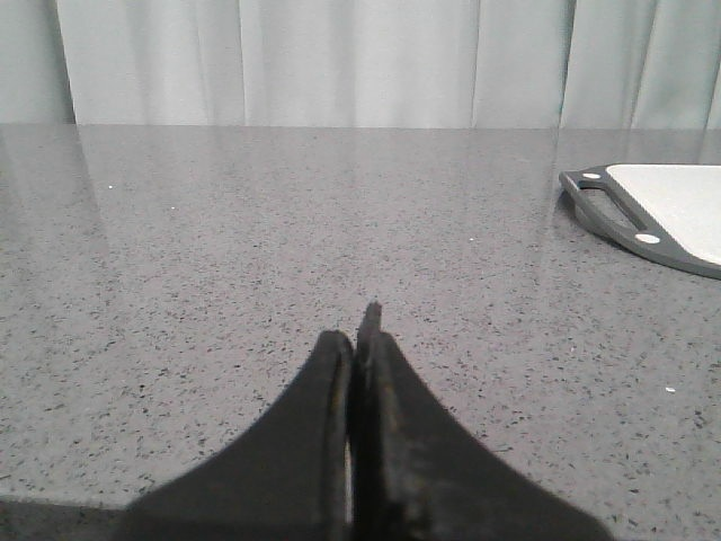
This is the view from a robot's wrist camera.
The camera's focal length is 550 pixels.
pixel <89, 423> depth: 23.2 centimetres.
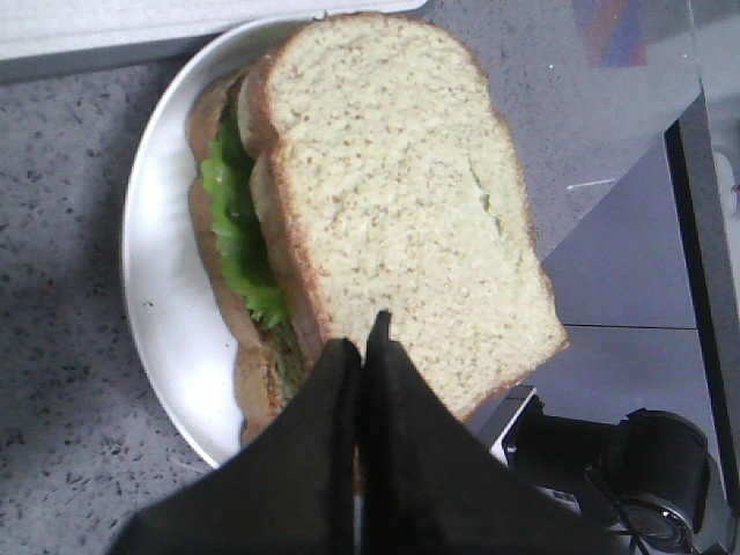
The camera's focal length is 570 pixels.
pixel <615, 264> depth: 100.6 centimetres.
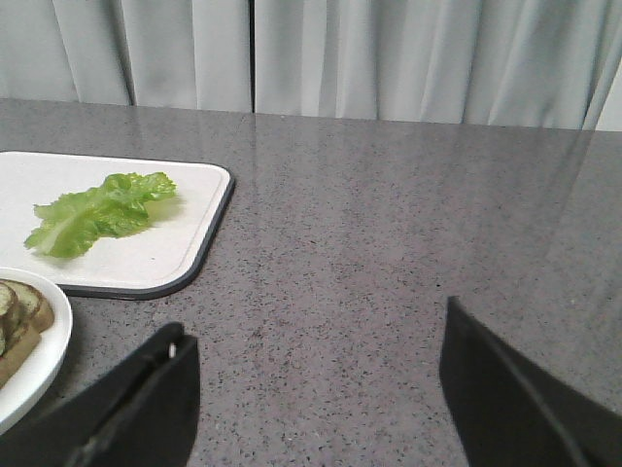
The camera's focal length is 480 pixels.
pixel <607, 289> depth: 43.6 centimetres.
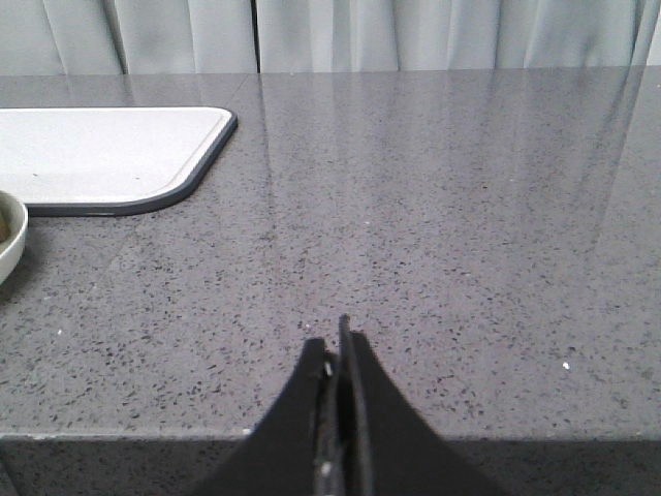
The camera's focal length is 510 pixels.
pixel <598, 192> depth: 36.4 centimetres.
